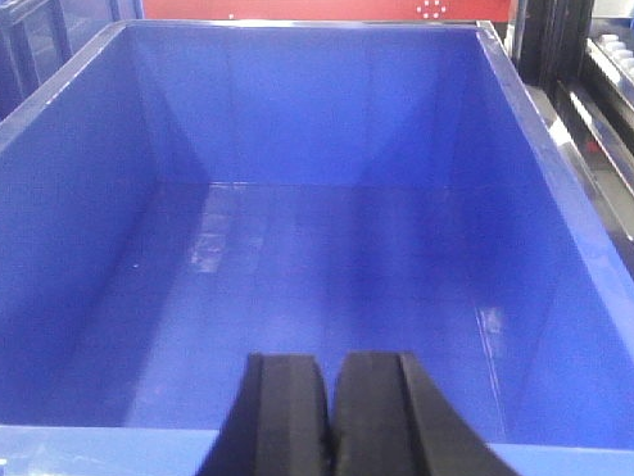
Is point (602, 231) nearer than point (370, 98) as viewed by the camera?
Yes

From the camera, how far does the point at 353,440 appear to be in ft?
0.294

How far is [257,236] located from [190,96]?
154mm

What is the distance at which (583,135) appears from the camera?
837 mm

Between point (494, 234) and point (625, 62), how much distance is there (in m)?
0.646

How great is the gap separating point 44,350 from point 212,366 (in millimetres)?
113

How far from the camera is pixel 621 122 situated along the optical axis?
81.7 centimetres

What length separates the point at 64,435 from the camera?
0.225 meters

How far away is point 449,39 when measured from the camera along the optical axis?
22.91 inches

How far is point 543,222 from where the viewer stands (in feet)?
1.196

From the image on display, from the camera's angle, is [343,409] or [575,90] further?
[575,90]

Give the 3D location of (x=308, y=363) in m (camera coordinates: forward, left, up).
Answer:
(0.113, 0.001, -0.022)

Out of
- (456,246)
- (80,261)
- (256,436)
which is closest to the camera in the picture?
(256,436)

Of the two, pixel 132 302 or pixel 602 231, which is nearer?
pixel 602 231

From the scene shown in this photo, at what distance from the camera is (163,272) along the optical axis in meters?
0.556

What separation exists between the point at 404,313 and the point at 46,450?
0.334m

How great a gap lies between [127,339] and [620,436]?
0.351 metres

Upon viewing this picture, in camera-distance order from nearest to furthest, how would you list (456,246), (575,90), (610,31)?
(456,246) → (575,90) → (610,31)

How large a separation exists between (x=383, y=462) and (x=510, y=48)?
3.151 ft

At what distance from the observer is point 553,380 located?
1.115 feet

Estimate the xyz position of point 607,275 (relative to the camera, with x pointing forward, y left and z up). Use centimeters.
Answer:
(29.2, -13.4, -1.7)

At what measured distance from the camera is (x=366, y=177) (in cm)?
66.5

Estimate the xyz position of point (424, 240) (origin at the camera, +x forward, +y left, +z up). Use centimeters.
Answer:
(59.3, -10.0, -0.2)
